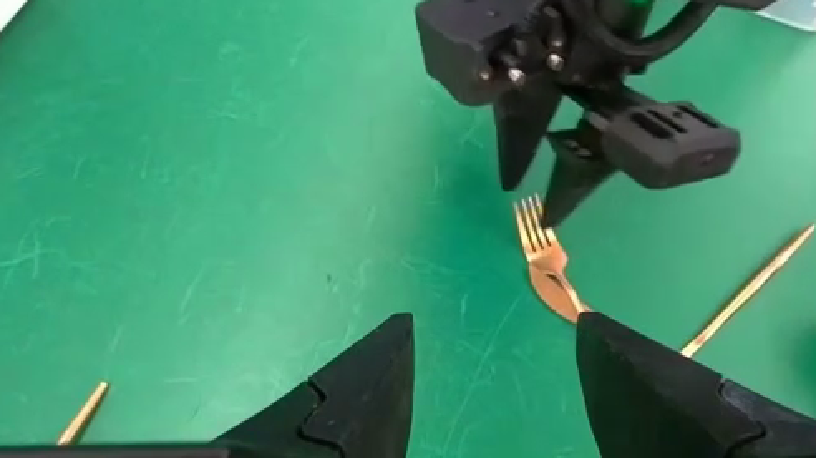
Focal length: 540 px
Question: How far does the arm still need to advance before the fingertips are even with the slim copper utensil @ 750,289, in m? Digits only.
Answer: 0.236

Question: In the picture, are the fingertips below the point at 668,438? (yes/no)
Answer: no

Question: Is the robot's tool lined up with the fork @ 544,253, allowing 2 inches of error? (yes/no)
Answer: no

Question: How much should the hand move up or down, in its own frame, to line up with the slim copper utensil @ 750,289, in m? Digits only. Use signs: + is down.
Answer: 0.098

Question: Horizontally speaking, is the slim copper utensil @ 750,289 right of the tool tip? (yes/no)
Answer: yes

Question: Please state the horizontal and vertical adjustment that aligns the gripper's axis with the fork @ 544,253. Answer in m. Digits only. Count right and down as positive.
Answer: 0.052, 0.070

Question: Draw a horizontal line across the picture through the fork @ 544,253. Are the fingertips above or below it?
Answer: below

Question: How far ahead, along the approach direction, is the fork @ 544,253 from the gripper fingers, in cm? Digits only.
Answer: 23.2

